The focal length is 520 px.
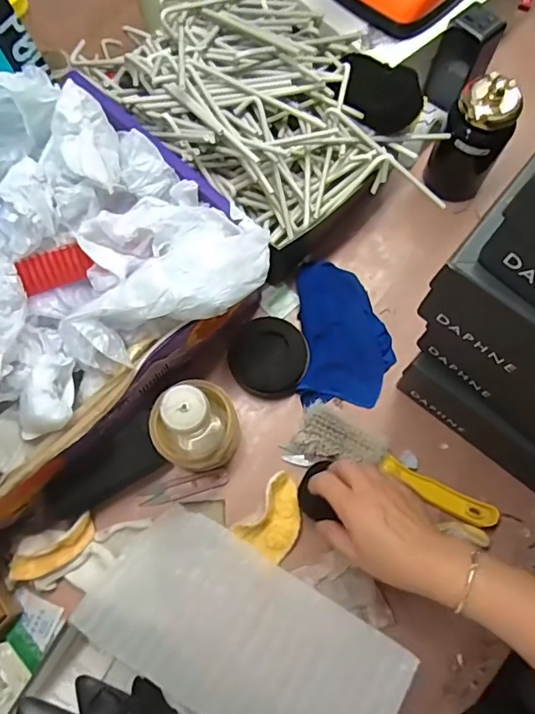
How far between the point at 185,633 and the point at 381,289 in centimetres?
44.2

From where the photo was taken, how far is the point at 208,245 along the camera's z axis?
45.6cm

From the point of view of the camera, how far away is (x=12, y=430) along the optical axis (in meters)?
0.483

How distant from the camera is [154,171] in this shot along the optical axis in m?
0.510

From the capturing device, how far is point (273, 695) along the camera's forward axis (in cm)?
44.1

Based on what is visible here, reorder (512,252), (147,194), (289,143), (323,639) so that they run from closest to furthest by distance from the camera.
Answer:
(512,252) → (323,639) → (147,194) → (289,143)

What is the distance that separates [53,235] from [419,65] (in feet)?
1.652

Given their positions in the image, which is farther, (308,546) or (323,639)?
(308,546)

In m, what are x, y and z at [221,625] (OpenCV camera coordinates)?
(-0.041, 0.240, 0.462)

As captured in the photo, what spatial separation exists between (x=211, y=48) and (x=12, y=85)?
0.235 m

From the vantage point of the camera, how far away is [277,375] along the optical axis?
0.592 metres

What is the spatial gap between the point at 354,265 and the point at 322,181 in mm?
120

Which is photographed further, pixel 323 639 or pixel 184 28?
pixel 184 28

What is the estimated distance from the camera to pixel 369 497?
1.474 ft

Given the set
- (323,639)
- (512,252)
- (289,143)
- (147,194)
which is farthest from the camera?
(289,143)

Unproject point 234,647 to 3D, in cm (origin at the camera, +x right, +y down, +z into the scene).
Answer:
(-2.9, 25.6, 45.4)

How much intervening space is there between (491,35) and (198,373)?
0.519 metres

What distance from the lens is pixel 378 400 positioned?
0.614 meters

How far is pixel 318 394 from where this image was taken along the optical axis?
60.0 cm

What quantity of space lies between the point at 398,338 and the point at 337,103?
0.917 feet

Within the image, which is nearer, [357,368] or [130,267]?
[130,267]

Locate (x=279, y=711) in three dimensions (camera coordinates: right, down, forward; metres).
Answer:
(0.010, 0.301, 0.438)

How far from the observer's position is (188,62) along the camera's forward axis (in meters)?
0.566
